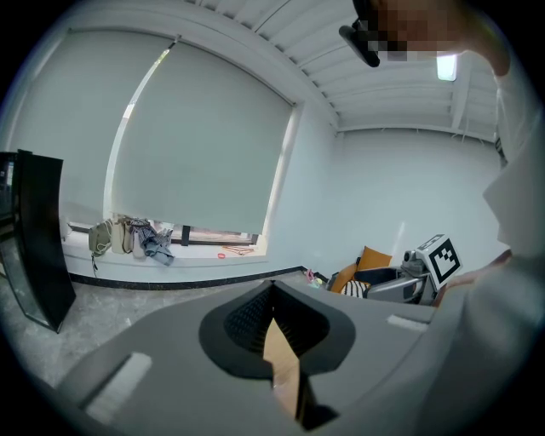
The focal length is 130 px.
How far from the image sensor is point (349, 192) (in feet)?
6.097

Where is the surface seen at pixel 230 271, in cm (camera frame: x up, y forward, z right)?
(-60.9, 134.0, -47.0)

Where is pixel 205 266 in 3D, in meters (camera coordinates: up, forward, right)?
(-0.498, 1.148, -0.662)

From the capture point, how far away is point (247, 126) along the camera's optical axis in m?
1.248

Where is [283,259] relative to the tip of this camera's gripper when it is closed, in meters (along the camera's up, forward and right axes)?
(-0.583, 1.758, 0.168)

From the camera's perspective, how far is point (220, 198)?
1.283 m

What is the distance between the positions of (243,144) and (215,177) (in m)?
0.485

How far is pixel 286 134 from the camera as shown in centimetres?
158.5

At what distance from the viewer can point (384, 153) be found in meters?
1.480

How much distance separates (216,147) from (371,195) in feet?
6.938

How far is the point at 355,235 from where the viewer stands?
1723mm

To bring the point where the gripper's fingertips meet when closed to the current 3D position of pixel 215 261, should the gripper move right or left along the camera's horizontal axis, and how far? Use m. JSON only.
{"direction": "left", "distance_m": 0.584}

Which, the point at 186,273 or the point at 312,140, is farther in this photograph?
the point at 312,140

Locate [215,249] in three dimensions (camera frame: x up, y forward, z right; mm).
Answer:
(-368, 1343, -629)

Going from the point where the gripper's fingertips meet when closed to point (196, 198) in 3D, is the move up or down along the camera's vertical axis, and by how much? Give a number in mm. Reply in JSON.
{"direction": "up", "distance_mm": 231}

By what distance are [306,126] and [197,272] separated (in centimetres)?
221.4

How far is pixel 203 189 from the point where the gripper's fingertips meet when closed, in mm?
1295

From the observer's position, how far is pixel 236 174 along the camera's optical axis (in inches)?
52.05

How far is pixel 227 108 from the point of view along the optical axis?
106.8 cm

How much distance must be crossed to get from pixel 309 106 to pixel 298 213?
5.290 feet

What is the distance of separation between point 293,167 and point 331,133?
1.234 m

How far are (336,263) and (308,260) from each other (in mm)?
510

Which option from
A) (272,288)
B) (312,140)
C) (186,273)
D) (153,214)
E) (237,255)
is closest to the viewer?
(272,288)

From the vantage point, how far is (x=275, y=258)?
5.734 feet

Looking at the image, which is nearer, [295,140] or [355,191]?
[295,140]

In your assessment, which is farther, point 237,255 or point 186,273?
point 237,255

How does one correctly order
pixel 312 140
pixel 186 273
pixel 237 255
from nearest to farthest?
pixel 186 273 < pixel 237 255 < pixel 312 140
